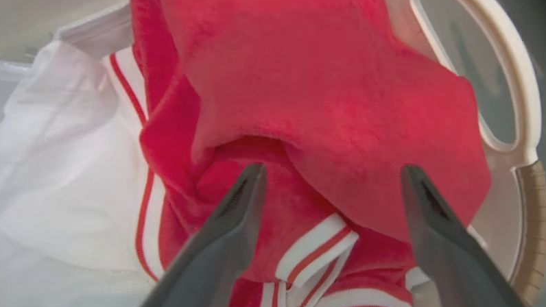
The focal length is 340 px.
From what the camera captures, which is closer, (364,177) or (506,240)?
(364,177)

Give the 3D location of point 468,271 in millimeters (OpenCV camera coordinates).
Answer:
(40, 25, 63)

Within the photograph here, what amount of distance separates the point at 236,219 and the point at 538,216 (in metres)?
0.144

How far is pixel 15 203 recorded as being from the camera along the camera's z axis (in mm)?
195

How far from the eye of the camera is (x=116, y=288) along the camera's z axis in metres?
0.201

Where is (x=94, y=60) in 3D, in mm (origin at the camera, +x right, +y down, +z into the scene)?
(-91, -48, 187)

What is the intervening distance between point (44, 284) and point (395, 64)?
8.50 inches

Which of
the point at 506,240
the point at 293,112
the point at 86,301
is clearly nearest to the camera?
the point at 293,112

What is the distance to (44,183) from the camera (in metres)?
0.198

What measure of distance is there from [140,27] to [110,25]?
0.032 meters

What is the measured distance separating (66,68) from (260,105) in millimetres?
117

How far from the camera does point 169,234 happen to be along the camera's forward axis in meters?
0.172

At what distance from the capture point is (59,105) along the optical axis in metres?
0.187

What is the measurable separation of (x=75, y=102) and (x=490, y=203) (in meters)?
0.228

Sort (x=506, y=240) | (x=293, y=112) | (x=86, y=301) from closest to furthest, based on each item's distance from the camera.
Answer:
(x=293, y=112) → (x=506, y=240) → (x=86, y=301)

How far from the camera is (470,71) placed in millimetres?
154

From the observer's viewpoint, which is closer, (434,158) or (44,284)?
(434,158)

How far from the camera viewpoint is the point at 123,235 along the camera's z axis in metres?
0.209

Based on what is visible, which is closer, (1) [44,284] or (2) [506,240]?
(2) [506,240]

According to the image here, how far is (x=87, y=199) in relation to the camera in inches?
8.15

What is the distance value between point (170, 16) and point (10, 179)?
0.418ft

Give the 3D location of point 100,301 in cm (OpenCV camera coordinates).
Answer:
(-9.5, 8.3, 19.7)

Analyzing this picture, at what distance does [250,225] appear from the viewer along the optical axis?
9.0cm
